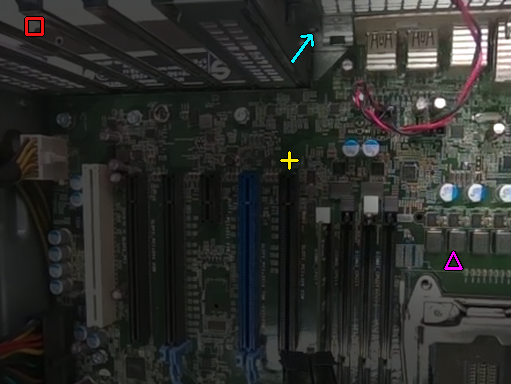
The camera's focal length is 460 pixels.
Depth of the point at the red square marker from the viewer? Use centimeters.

approximately 15.5 centimeters

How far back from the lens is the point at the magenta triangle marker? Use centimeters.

approximately 21.2 centimeters

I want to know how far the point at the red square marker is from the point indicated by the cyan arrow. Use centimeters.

approximately 11.1 centimeters

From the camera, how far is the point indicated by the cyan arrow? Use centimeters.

approximately 20.8 centimeters

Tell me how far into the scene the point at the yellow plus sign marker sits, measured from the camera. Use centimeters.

approximately 23.1 centimeters

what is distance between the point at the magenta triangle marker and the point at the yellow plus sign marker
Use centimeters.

approximately 9.4 centimeters

